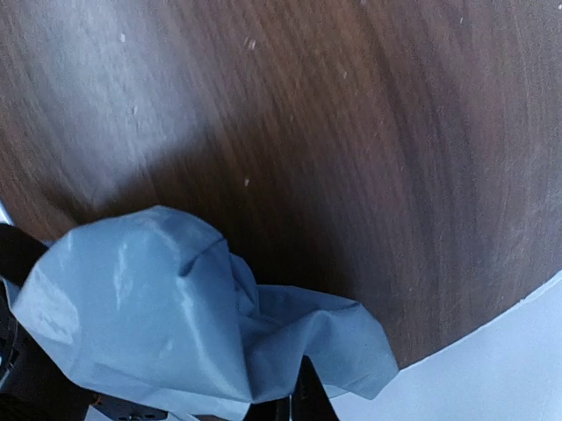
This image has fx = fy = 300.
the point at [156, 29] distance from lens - 10 cm.
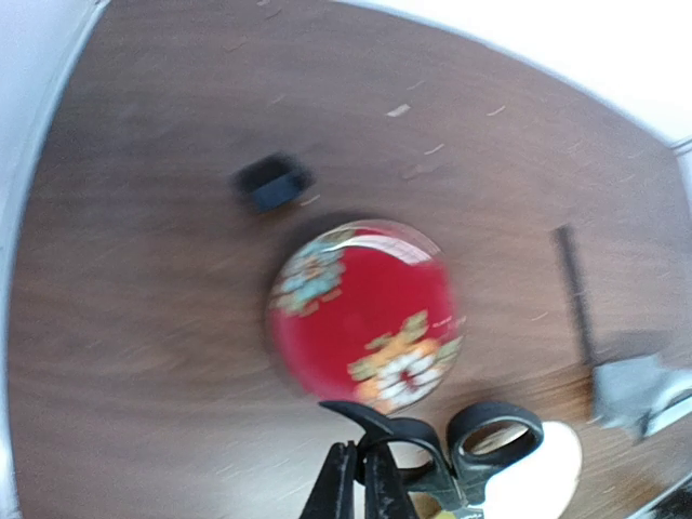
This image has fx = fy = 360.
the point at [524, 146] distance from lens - 40 cm.
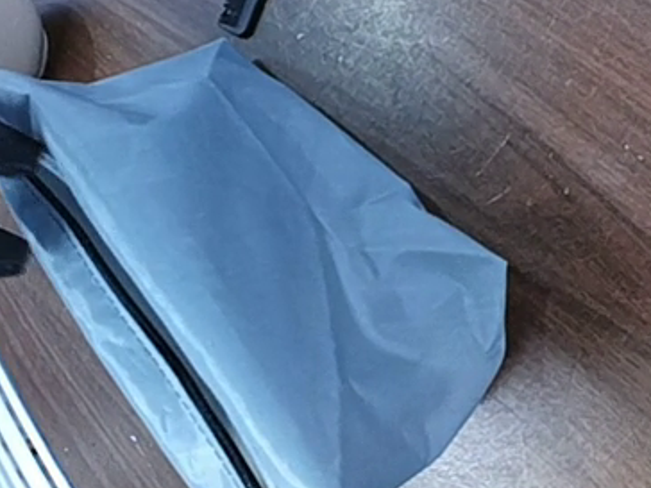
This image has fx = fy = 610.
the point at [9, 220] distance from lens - 35 cm.
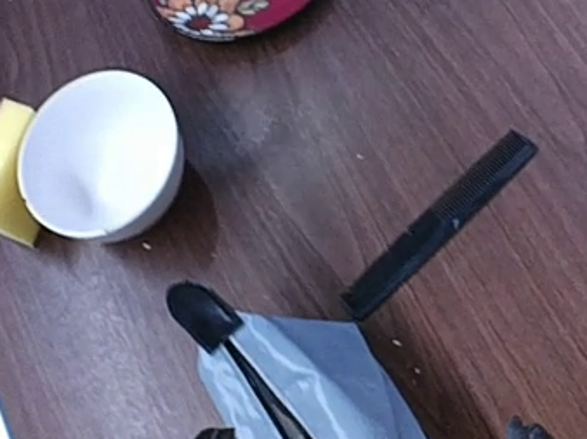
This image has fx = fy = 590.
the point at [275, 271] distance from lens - 39 cm.
